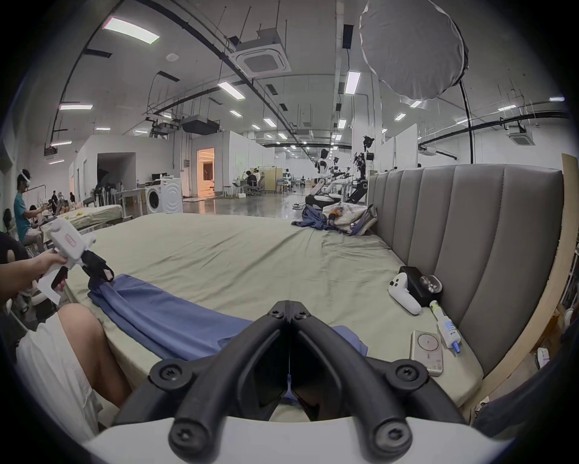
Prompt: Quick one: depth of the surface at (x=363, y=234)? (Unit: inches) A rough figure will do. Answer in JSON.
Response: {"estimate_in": 34}

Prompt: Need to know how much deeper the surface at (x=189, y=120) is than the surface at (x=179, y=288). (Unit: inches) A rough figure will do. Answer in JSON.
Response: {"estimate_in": 191}

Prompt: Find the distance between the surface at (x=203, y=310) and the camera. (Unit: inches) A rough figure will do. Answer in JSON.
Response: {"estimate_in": 12}

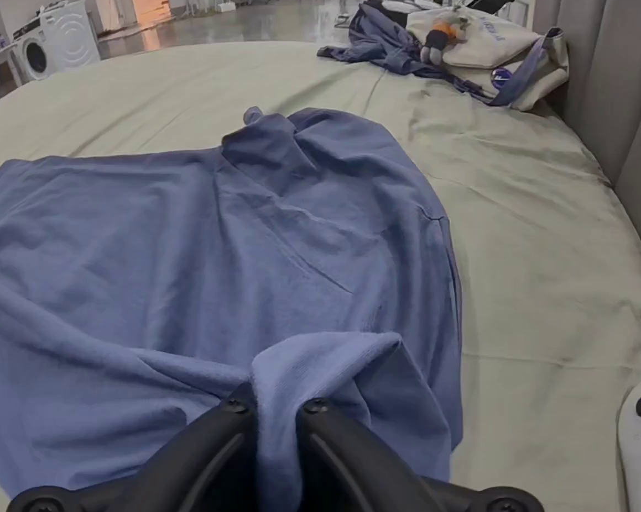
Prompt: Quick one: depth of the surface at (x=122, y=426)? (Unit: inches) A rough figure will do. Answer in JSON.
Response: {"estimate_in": 5}

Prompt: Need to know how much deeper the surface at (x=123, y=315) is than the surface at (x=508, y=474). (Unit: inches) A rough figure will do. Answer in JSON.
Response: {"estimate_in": 2}

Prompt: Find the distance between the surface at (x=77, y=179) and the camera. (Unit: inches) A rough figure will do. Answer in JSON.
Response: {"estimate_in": 11}

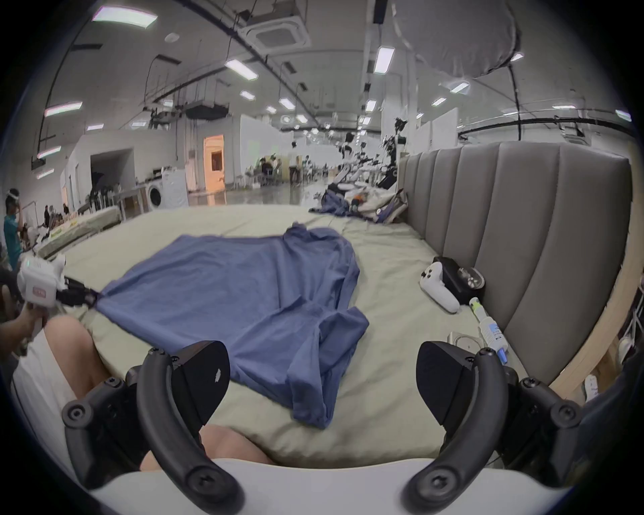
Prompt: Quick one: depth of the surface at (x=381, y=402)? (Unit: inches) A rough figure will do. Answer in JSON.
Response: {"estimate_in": 7}

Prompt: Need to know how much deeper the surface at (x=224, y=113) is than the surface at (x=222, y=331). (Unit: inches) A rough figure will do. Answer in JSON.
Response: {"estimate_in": 200}

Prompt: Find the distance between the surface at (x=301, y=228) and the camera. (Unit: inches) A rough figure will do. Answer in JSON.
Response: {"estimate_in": 22}

